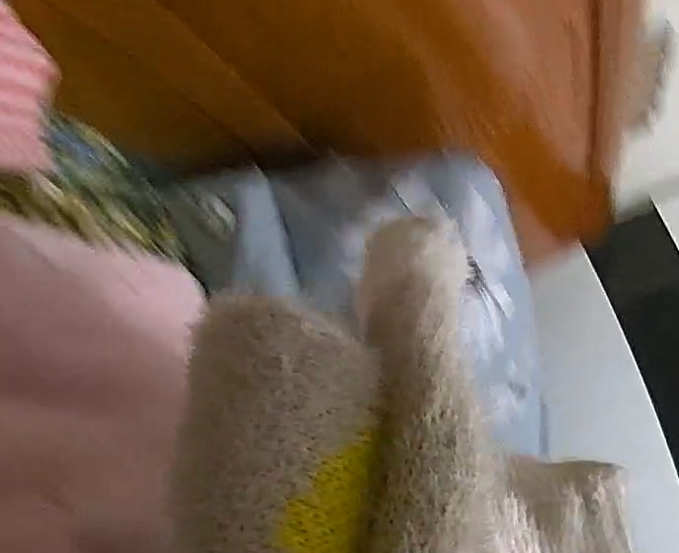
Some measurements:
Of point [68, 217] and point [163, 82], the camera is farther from point [163, 82].
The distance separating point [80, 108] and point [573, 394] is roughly sixty inches.
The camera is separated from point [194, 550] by three inches.
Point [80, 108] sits nineteen inches from the camera.
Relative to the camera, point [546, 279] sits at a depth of sixty-nine inches.
